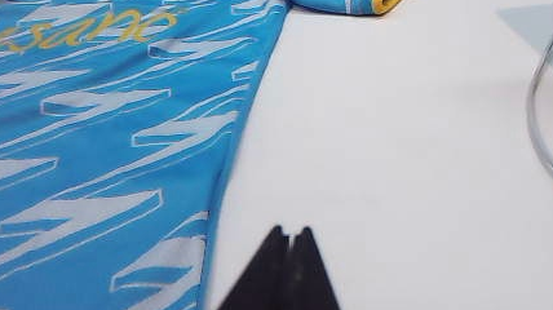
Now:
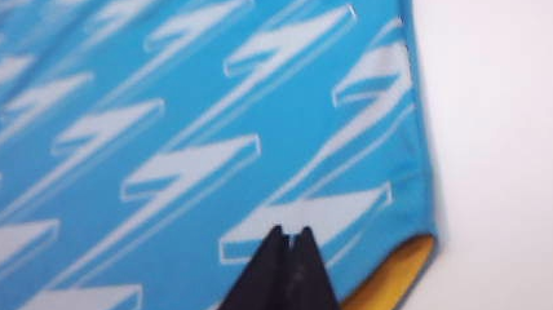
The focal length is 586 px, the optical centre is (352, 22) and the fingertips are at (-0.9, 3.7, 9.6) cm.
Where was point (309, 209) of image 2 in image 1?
out of view
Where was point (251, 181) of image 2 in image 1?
out of view
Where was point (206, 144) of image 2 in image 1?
out of view
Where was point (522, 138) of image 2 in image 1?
out of view
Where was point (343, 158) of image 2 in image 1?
out of view
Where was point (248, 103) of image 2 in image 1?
[11, 273]
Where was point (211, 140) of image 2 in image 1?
out of view
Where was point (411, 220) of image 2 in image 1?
out of view
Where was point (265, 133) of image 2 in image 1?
out of view
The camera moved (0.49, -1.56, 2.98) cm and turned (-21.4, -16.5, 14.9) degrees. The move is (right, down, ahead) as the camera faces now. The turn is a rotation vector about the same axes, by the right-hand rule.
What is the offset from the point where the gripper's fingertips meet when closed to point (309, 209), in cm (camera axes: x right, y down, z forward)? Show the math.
Same point in image 1: out of view, so can't triangulate
Depth ≈ 27.1 cm
Right of the camera = (x - centre x) × depth / focal length = (309 - 352) × 27.1 / 586 = -2.0 cm
Down from the camera = (y - centre y) × depth / focal length = (209 - 22) × 27.1 / 586 = 8.6 cm
From the fingertips = (right, down, depth) - fingertips = (-2.0, 8.6, 27.1) - (-0.9, 3.7, 9.6) = (-1.1, 4.9, 17.5) cm
Between the fingers? no
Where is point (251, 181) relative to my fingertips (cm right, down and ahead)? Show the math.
Same point in image 1: out of view, so can't triangulate
Depth ≈ 29.8 cm
Right of the camera = (x - centre x) × depth / focal length = (251 - 352) × 29.8 / 586 = -5.1 cm
Down from the camera = (y - centre y) × depth / focal length = (181 - 22) × 29.8 / 586 = 8.1 cm
From the fingertips = (right, down, depth) - fingertips = (-5.1, 8.1, 29.8) - (-0.9, 3.7, 9.6) = (-4.2, 4.4, 20.2) cm
Between the fingers? no
